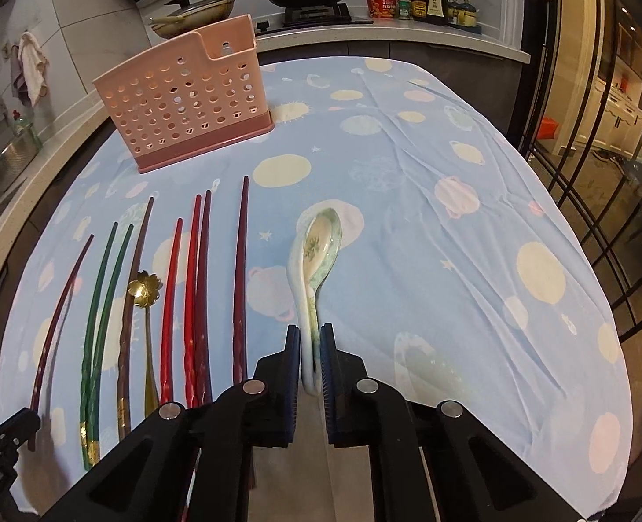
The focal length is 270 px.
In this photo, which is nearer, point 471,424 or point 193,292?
point 471,424

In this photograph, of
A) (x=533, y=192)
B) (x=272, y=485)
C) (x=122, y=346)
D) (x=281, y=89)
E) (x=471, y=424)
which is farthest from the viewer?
(x=281, y=89)

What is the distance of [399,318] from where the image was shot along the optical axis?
15.0 centimetres

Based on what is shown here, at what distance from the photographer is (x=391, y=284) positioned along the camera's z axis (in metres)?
0.162

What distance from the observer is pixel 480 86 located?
65.0 centimetres

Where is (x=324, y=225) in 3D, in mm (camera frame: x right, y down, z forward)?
(2, -22, 168)

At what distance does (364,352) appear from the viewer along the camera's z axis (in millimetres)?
141

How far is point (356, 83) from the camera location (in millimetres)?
363

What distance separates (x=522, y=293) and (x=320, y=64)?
478mm

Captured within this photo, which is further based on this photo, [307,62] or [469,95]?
[469,95]

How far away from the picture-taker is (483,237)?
0.177 metres

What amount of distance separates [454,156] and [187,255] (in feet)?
0.851

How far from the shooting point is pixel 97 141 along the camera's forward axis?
474 mm

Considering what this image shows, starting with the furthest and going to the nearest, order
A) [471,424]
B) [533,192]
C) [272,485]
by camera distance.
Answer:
[533,192], [272,485], [471,424]

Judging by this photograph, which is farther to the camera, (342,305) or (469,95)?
(469,95)

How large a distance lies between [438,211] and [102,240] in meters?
0.317

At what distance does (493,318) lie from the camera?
0.467ft

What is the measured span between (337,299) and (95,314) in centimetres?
19.9

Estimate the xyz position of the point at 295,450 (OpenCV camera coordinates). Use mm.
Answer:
(-12, 95, 113)

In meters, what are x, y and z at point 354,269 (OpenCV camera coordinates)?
(0.021, 0.005, 0.171)

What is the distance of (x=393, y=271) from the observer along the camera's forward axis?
0.168 m

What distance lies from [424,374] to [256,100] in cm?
29.7

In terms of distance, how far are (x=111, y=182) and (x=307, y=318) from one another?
345 millimetres
